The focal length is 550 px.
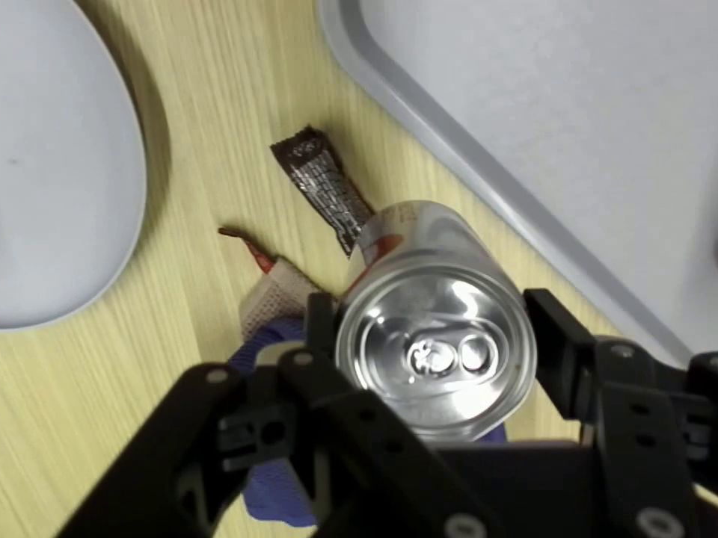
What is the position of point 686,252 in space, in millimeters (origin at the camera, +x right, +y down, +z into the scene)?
(195, -10, 340)

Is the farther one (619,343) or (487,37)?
(487,37)

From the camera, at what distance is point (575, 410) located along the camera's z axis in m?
0.138

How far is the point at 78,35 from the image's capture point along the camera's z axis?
293 millimetres

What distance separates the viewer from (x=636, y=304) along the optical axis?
355 mm

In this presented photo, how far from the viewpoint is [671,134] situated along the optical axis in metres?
0.309

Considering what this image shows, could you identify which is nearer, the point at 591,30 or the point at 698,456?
the point at 698,456

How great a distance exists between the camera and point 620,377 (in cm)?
12.0

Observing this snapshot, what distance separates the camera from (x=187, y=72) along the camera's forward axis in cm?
30.6

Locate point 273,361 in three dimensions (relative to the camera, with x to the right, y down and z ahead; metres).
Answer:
(-0.021, 0.022, 0.132)

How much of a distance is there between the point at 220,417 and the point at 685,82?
11.90 inches

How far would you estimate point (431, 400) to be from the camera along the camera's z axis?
151mm

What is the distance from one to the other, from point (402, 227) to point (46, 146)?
0.845 ft

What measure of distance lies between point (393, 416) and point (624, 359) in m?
0.060

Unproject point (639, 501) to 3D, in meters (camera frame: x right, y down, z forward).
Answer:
(0.038, 0.032, 0.077)

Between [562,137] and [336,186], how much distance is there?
0.420ft

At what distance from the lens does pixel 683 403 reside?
0.391 feet

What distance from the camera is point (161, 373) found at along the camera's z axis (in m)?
0.402

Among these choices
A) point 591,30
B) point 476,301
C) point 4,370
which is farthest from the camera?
point 4,370

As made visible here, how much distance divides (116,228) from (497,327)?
27.9cm

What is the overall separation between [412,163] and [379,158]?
19 millimetres

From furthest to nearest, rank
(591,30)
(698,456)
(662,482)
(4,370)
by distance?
(4,370), (591,30), (698,456), (662,482)

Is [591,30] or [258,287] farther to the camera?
[258,287]
